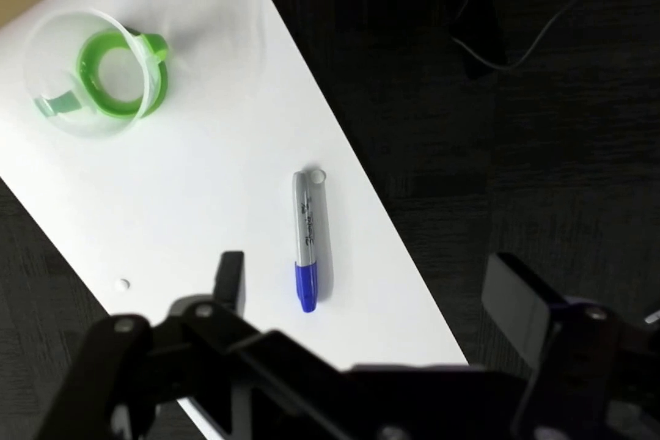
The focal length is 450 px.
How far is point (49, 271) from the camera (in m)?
1.16
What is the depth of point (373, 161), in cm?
98.6
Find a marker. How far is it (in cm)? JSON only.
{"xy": [302, 206], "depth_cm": 39.8}
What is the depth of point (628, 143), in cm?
94.0
